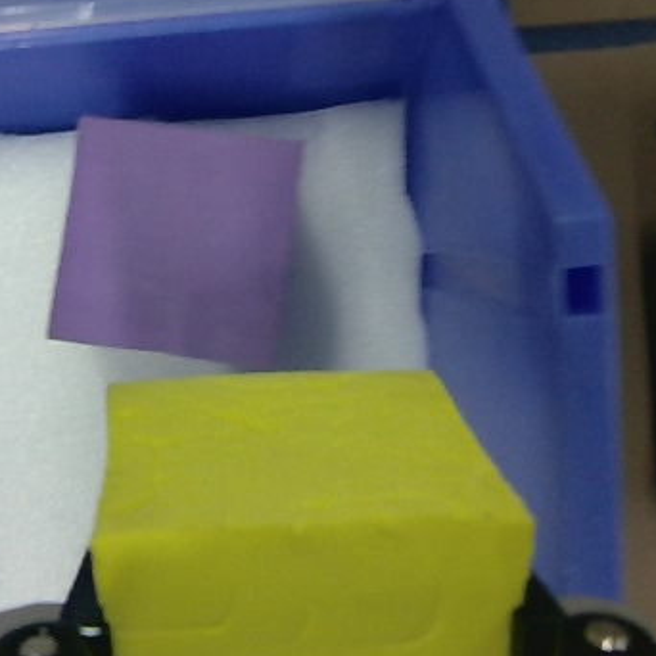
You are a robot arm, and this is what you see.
<question>Someone wants to drag the purple block at column 183, row 211 to the yellow block at column 311, row 530. Do they drag it right or left in the picture?</question>
<answer>right</answer>
<question>The yellow block at column 311, row 530 stays put while the purple block at column 183, row 211 is moved to it. Is that move closer to the camera or farther from the camera?</question>
<answer>closer</answer>
<question>Is the purple block at column 183, row 211 narrow enough for the robot's fingers, which open to 100 mm? True or false?</question>
<answer>true</answer>
<question>Toward the purple block at column 183, row 211, does the yellow block at column 311, row 530 need to move up or down in the image?</question>
<answer>up</answer>
